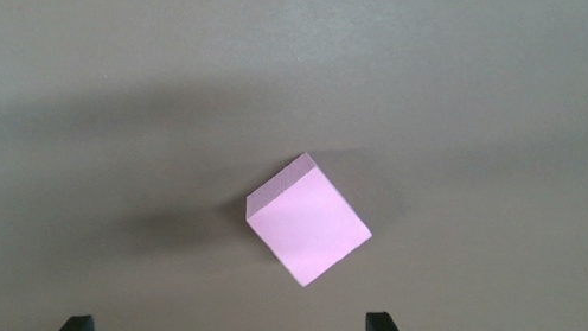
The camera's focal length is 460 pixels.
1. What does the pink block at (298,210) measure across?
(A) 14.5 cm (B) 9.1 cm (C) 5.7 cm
(C) 5.7 cm
